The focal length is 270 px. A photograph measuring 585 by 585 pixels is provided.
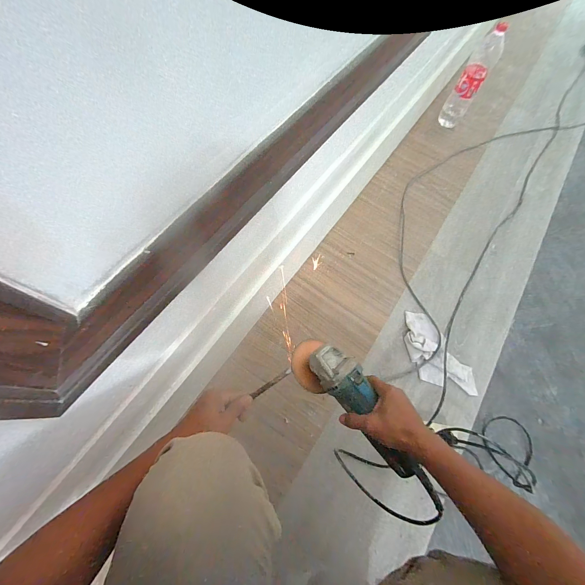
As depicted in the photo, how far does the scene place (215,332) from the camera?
20.85 inches

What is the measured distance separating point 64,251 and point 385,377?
0.696 m

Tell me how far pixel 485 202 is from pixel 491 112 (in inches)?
20.68

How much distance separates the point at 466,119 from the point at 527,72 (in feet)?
1.728

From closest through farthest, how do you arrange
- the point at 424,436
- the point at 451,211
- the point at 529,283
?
the point at 424,436, the point at 529,283, the point at 451,211

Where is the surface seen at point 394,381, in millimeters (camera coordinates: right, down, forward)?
(267, 233, 705)

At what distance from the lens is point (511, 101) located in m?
1.185

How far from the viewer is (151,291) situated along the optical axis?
31.3 cm

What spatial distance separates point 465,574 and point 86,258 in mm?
528

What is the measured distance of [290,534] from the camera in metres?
0.563

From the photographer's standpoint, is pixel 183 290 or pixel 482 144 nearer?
pixel 183 290

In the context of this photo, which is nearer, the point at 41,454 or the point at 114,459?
the point at 41,454

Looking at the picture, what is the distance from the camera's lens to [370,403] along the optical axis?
17.50 inches

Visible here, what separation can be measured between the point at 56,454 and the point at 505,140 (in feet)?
5.227

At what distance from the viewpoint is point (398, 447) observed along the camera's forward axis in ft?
1.320

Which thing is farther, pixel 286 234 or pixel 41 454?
pixel 286 234

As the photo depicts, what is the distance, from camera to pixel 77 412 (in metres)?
0.314

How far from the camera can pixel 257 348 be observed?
2.368ft

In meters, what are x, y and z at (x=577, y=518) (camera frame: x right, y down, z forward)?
(0.642, 0.508, 0.608)

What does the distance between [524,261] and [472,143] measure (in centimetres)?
55.5

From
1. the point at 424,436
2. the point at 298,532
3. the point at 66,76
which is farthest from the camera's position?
the point at 298,532

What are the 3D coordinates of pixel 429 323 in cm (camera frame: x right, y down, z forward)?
(38.0, 8.5, 75.3)

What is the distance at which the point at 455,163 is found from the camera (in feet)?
3.411
